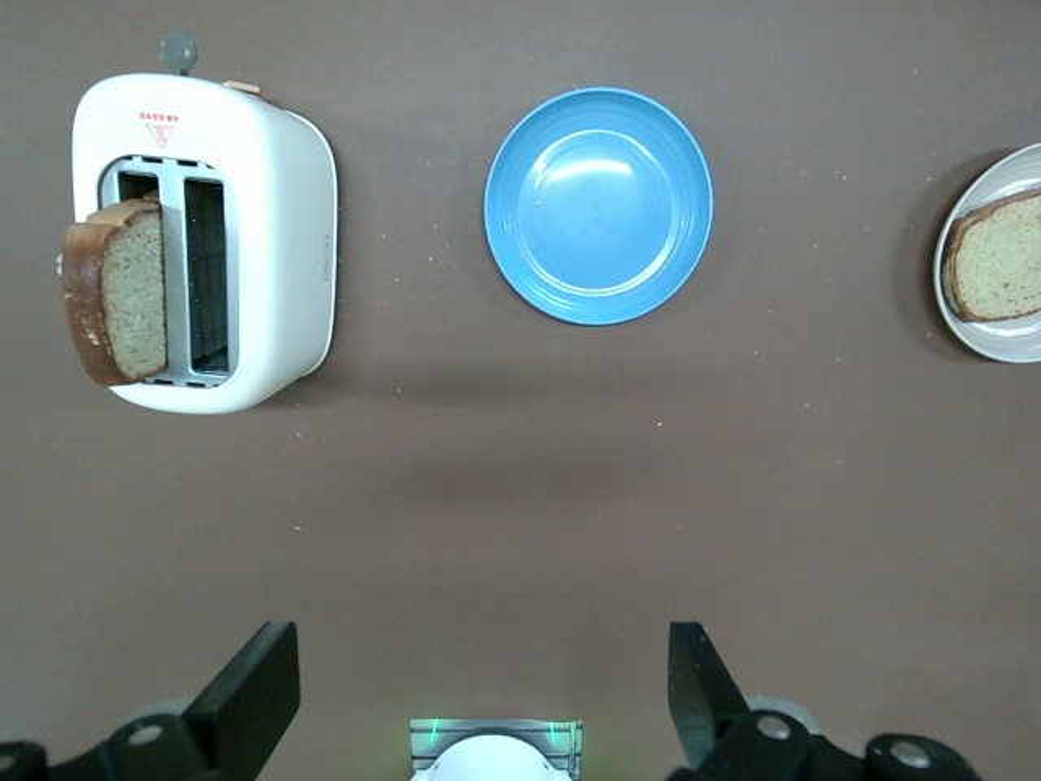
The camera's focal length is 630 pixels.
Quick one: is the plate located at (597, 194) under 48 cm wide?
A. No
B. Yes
B

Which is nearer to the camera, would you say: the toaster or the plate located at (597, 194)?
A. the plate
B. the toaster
B

